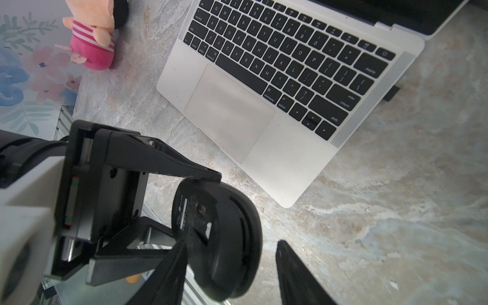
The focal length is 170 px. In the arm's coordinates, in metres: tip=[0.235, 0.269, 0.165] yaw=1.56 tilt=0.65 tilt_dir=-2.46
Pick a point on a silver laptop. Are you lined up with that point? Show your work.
Silver laptop: pixel (277, 74)
Where the gripper would land if lowered vertically: (234, 250)
Error right in the picture ≈ -0.007 m (measured parallel to the ground, though from here the point appears right of the landing spot)
Error up in the picture ≈ 0.153 m
Picture right, in the arm's axes = (cos(yaw), sin(yaw)) = (cos(1.56), sin(1.56)) = (0.011, 1.000)
Picture up, in the arm's axes = (-sin(yaw), cos(yaw)) = (-1.000, 0.011)
Move = error right × picture right + error up × picture up = -0.007 × (0.011, 1.000) + 0.153 × (-1.000, 0.011) = (-0.153, -0.005) m
Goal = tip + move = (0.235, 0.269) + (-0.153, -0.005) = (0.082, 0.264) m
Length of the move = √((-0.153)² + (-0.005)²) = 0.153 m
Lined up (within 0.02 m)? 0.153 ≥ 0.02, so no
